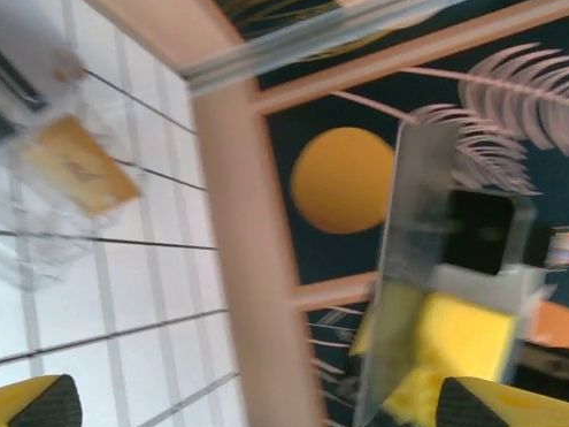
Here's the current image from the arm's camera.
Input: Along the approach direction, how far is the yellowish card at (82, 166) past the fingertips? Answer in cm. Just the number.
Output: 26.5
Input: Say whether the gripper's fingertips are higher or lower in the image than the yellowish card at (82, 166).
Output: lower
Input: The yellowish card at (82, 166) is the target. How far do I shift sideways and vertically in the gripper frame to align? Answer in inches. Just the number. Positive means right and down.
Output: [-5.3, 1.5]
